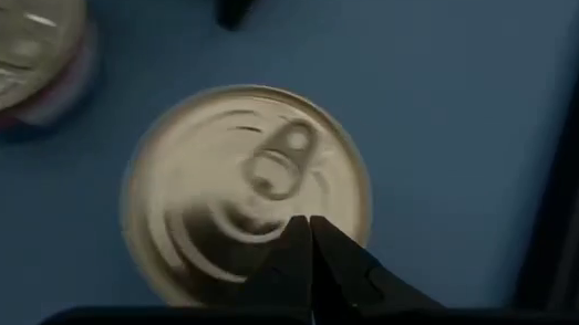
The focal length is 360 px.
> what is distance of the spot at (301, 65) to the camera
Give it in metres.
Around 0.187 m
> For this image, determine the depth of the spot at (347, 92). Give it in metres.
Around 0.188 m
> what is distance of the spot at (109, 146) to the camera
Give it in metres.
Around 0.161 m
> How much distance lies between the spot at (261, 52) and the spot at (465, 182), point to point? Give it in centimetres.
Around 12.5 cm
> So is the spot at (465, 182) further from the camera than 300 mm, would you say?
Nope
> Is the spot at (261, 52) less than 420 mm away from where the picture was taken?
Yep
